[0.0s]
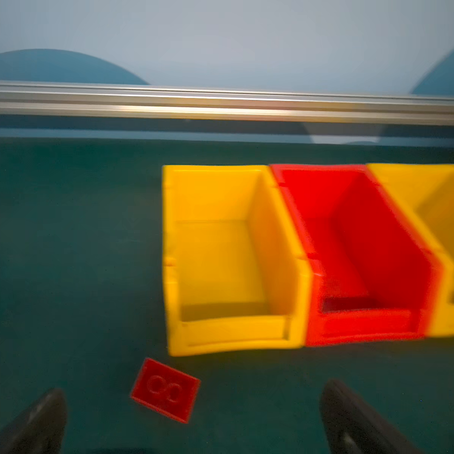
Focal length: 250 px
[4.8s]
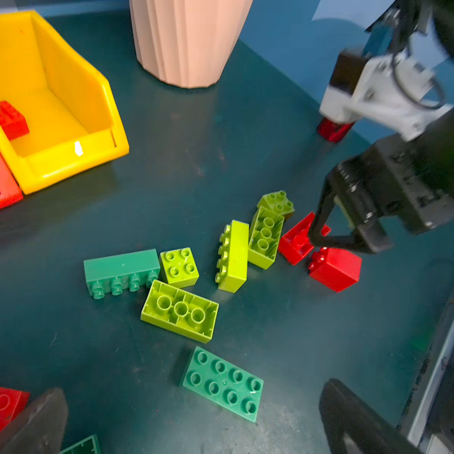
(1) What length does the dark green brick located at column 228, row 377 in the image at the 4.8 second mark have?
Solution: 64 mm
